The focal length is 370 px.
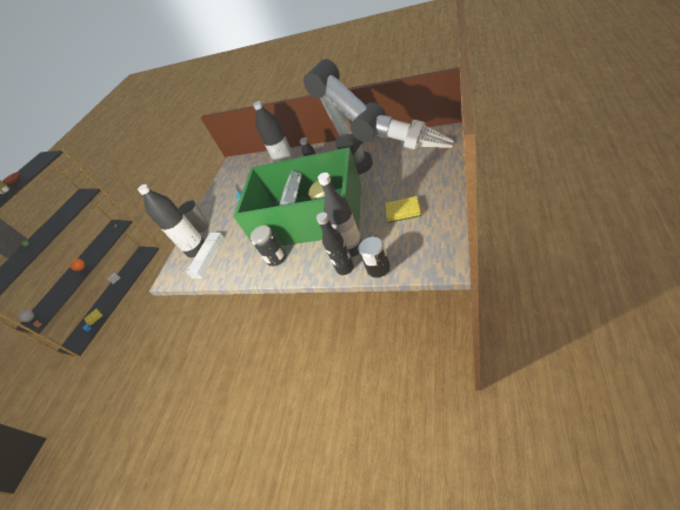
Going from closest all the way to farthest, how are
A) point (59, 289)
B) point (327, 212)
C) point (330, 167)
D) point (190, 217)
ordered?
point (327, 212) → point (330, 167) → point (190, 217) → point (59, 289)

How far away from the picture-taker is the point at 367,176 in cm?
144.4

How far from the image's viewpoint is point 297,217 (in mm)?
1218

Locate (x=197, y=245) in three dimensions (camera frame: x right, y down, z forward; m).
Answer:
(-0.529, -0.037, 1.405)

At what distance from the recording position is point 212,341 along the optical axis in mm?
2159

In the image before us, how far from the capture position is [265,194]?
145.8 cm

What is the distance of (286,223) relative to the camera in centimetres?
124.3

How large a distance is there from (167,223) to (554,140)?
2.37m

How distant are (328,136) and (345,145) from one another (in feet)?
1.03

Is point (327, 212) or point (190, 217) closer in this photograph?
point (327, 212)

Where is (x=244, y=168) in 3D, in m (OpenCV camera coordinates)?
(-0.441, -0.398, 1.740)

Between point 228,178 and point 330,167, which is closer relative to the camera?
point 330,167

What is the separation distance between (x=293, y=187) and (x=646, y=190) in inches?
75.65

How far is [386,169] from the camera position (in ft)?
4.72

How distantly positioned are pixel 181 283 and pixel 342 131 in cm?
79.6

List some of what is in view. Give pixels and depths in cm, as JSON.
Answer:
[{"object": "jar", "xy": [268, 246], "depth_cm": 120.0}, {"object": "box", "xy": [206, 255], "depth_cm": 135.7}, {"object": "can", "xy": [374, 257], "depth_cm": 104.6}, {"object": "bottle", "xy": [340, 215], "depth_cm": 107.0}]

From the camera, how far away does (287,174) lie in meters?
1.40

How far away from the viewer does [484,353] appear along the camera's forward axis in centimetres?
166.8
